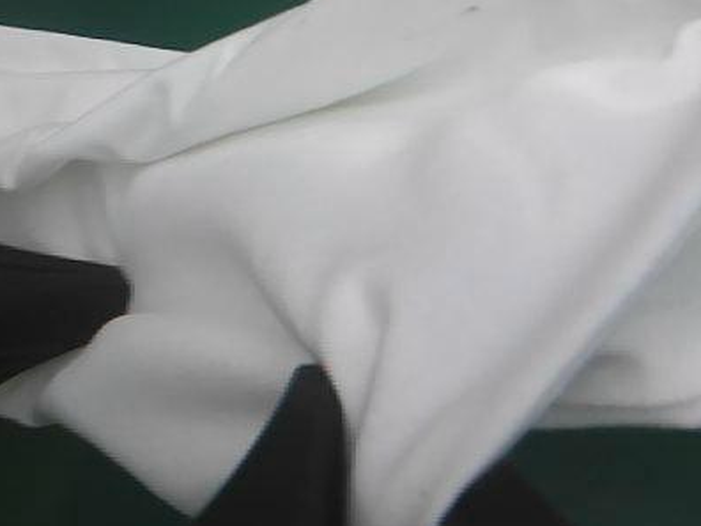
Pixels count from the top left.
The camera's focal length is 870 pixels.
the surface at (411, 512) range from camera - 9.2 cm
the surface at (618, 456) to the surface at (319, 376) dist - 16.1 cm
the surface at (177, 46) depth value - 33.6 cm
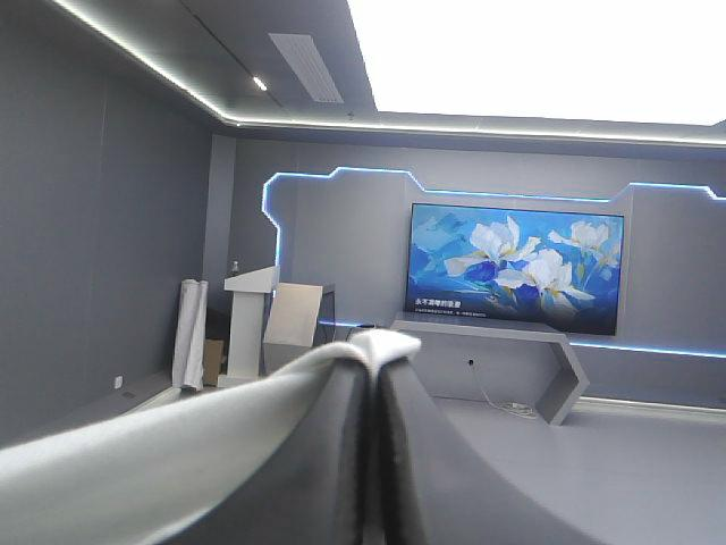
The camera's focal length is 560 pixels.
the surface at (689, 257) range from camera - 192.9 cm
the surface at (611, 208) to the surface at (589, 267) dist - 21.4 cm
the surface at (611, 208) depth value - 191.9 cm
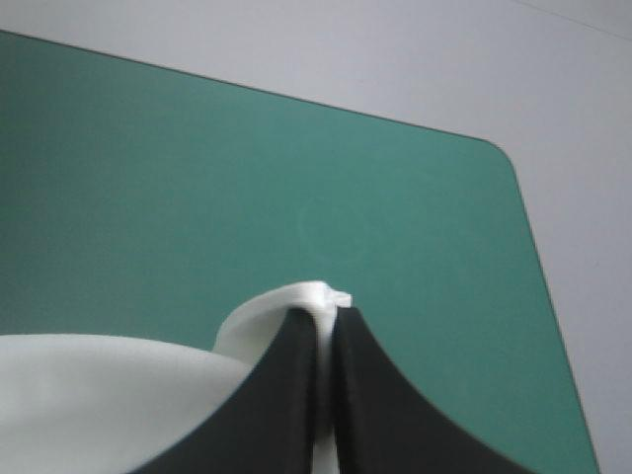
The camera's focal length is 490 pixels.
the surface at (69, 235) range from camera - 33.0 cm
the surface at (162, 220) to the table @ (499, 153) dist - 37.3 cm
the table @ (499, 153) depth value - 54.4 cm
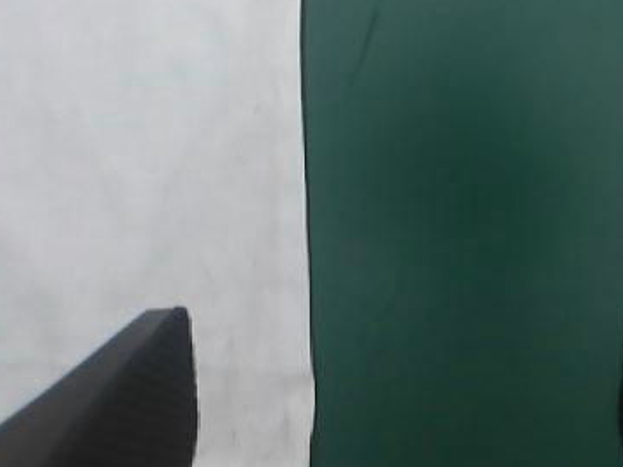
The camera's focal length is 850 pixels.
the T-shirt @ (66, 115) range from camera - 28.2 cm
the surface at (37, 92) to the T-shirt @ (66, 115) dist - 1.2 cm
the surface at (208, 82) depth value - 27.3 cm
